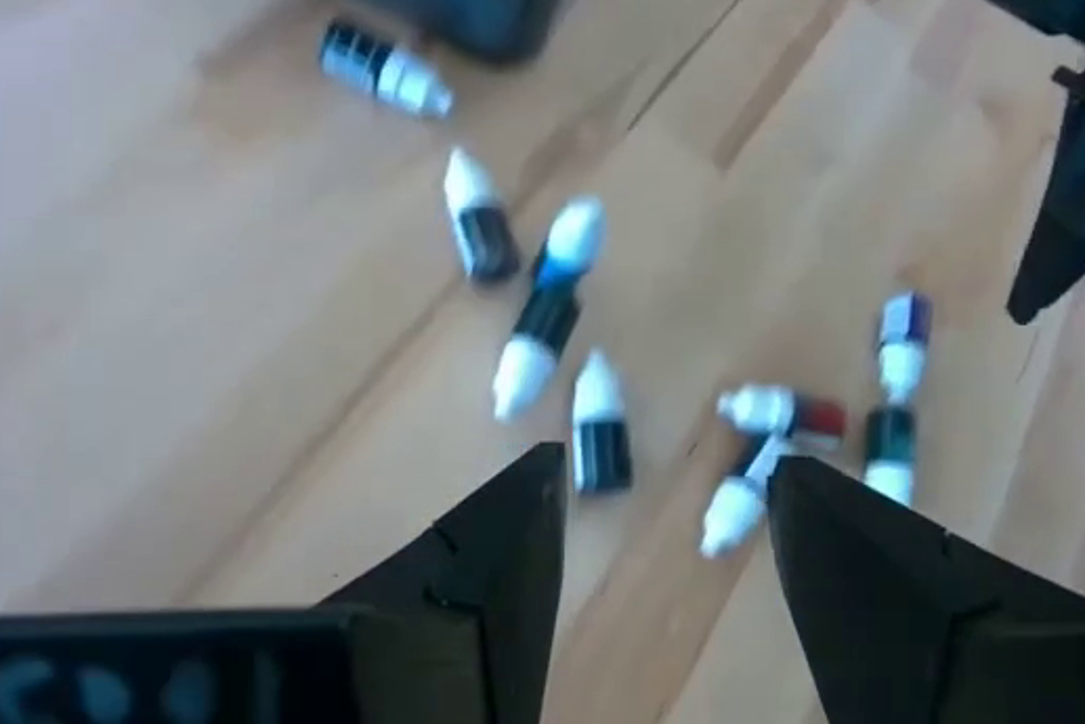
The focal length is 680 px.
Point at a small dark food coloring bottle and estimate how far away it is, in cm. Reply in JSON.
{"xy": [483, 236], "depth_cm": 20.8}
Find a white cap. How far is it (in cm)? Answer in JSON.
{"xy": [599, 401], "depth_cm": 20.5}
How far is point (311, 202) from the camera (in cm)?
20.3
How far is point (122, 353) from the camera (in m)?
0.17
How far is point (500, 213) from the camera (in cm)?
21.7
